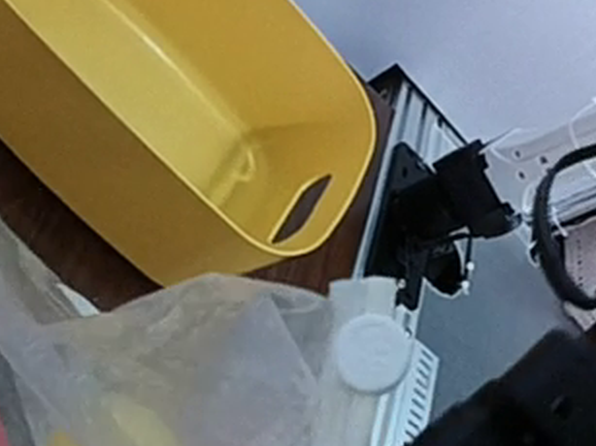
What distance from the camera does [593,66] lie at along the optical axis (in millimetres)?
726

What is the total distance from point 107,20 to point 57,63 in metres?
0.208

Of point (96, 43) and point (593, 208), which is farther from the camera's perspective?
point (593, 208)

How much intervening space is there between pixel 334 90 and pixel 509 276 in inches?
16.28

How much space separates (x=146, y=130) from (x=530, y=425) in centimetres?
43.9

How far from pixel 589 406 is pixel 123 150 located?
0.299m

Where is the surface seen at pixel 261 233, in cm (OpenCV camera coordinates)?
(-2.6, 0.8, 46.3)

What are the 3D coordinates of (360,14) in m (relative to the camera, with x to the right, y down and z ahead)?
(0.074, -0.248, 0.749)

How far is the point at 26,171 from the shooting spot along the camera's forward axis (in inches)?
16.06

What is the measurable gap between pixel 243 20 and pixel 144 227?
20.8 cm

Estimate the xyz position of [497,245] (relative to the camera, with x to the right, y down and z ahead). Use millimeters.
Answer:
(256, 26, 811)

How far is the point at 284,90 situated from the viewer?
524 millimetres

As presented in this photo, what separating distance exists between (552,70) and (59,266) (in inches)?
24.20

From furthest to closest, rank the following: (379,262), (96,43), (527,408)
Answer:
(379,262) → (96,43) → (527,408)

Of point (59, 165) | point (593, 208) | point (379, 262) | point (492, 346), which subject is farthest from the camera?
point (593, 208)

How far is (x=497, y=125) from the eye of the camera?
0.825m

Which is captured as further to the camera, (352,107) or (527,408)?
(352,107)

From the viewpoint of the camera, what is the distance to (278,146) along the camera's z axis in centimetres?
54.0

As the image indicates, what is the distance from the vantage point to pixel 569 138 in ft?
1.565

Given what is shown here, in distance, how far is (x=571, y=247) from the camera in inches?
36.43

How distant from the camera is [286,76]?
1.696 ft

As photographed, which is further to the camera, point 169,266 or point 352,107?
point 352,107

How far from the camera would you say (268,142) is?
1.789ft
